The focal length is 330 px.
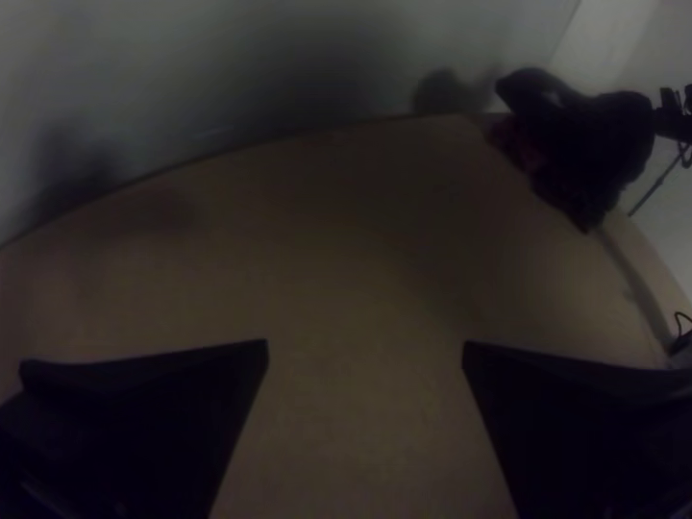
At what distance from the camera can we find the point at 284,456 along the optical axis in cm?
23.2

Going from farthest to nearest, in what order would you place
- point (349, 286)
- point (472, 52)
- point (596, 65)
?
point (596, 65) > point (472, 52) > point (349, 286)

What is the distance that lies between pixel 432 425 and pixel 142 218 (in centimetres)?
38.5

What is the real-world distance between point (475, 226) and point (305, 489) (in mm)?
378

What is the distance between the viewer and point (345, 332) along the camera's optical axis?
0.309m

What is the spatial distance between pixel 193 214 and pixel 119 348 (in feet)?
0.572

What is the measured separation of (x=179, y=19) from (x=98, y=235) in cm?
30.9

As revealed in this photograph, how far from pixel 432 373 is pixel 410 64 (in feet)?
2.035

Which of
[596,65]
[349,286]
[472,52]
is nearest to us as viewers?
[349,286]

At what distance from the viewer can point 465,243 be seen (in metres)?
0.406

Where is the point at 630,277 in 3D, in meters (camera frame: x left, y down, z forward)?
(-0.529, 0.031, 0.451)

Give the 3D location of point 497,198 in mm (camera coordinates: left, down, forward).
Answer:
(-238, -98, 480)

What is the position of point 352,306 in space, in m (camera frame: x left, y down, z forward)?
(-0.006, 0.046, 0.326)

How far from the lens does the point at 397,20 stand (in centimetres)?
50.6

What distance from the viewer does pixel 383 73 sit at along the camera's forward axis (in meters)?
0.607

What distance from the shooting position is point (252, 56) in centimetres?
44.1

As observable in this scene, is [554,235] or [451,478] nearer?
[451,478]

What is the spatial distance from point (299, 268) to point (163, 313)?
14.6cm

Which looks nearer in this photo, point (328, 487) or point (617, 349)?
point (328, 487)

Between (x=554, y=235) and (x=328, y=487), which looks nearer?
(x=328, y=487)

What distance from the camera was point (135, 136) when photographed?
0.430 metres

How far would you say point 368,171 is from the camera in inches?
17.83

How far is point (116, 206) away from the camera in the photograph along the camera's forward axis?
1.126ft
